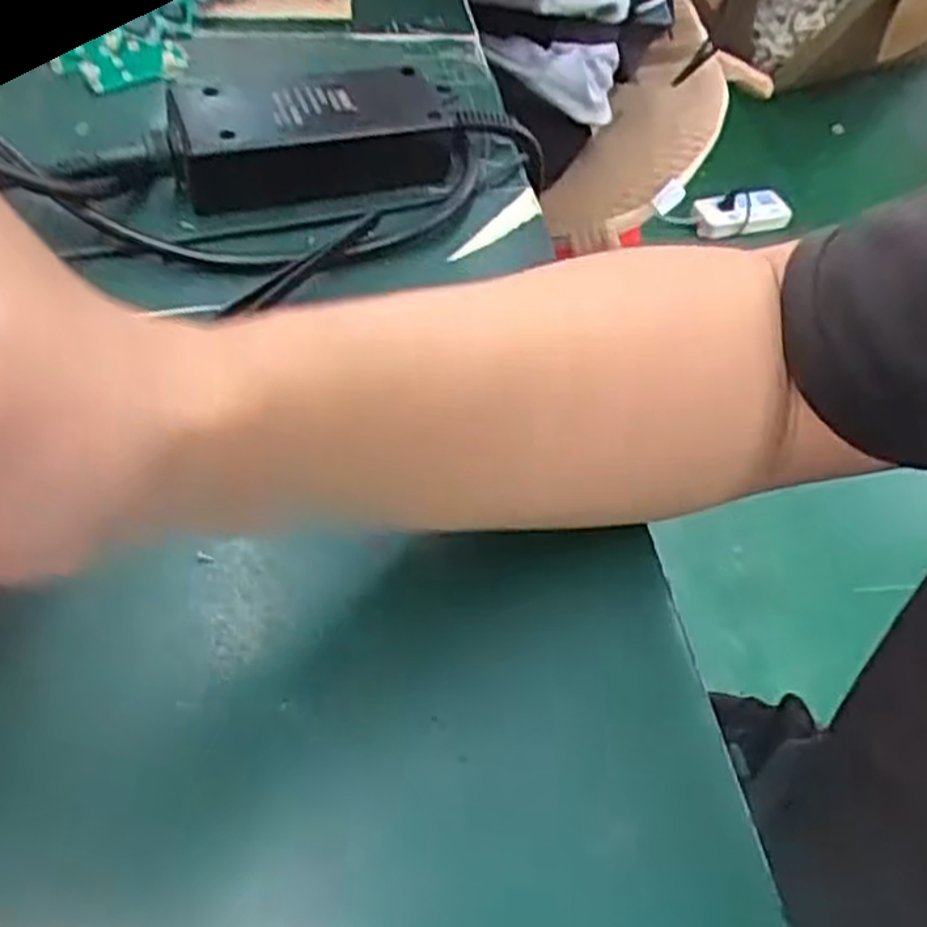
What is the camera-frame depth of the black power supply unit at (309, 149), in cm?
42.3
